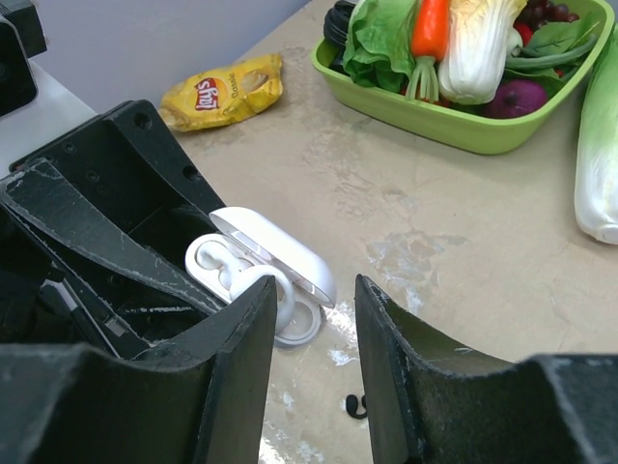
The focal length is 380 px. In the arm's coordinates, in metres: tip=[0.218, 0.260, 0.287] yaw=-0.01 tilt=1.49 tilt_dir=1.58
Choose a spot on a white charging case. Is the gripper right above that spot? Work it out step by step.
White charging case: at (252, 237)
Going straight down, the gripper lands at: (313, 283)
Offset right in the image ≈ -0.022 m
Offset up in the image ≈ 0.017 m
Image right, in the arm's axes = (cos(yaw), sin(yaw)) = (cos(-0.01), sin(-0.01)) = (1.000, -0.010)
Image up, in the arm's axes = (-sin(yaw), cos(yaw)) = (0.010, 1.000)
Move = offset right * image right + offset up * image up = -0.022 * (1.000, -0.010) + 0.017 * (0.010, 1.000) = (-0.022, 0.017) m
Goal = tip + move = (0.218, 0.260) + (-0.022, 0.017) = (0.196, 0.277) m
Length of the move = sqrt((-0.022)^2 + 0.017^2) = 0.028 m
Lined up (within 0.02 m)? 0.028 >= 0.02, so no
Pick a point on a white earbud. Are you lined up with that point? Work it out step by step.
White earbud: at (237, 275)
Going straight down, the gripper lands at: (313, 283)
Offset right in the image ≈ -0.031 m
Offset up in the image ≈ 0.005 m
Image right, in the arm's axes = (cos(yaw), sin(yaw)) = (cos(-0.01), sin(-0.01)) = (1.000, -0.010)
Image up, in the arm's axes = (-sin(yaw), cos(yaw)) = (0.010, 1.000)
Move = offset right * image right + offset up * image up = -0.031 * (1.000, -0.010) + 0.005 * (0.010, 1.000) = (-0.031, 0.005) m
Goal = tip + move = (0.218, 0.260) + (-0.031, 0.005) = (0.187, 0.265) m
Length of the move = sqrt((-0.031)^2 + 0.005^2) = 0.031 m
Lined up (within 0.02 m)? 0.031 >= 0.02, so no
